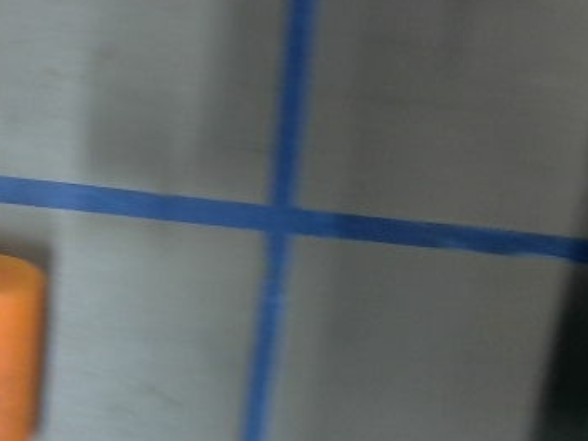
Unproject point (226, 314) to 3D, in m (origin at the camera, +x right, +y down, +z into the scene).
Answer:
(-0.026, 0.037, 0.301)

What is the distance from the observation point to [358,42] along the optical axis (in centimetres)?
28.4

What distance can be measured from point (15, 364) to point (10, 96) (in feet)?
0.308

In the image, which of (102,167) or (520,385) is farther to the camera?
(520,385)

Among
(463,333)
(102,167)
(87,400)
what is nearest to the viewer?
(102,167)

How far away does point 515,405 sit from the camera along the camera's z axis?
0.332 metres

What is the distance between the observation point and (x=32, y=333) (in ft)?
0.859

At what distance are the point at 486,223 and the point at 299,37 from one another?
0.340 feet

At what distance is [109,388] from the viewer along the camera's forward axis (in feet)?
0.985

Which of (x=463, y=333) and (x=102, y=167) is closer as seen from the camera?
(x=102, y=167)

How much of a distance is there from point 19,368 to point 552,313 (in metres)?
0.209

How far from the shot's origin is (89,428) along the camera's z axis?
30.3cm

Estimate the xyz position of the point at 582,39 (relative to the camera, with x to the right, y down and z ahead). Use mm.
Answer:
(107, -68, 299)

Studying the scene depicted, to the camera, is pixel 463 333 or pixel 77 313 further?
pixel 463 333

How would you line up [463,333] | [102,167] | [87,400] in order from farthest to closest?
[463,333] → [87,400] → [102,167]

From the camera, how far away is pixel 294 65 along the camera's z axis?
0.282 meters

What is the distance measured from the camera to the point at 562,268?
0.320 meters

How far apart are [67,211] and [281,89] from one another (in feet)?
0.297

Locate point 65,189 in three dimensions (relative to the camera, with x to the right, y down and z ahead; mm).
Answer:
(-83, -11, 278)

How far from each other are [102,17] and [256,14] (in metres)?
0.054

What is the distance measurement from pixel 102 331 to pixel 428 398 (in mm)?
135

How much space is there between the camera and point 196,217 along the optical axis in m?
0.289

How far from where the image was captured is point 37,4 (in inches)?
10.24
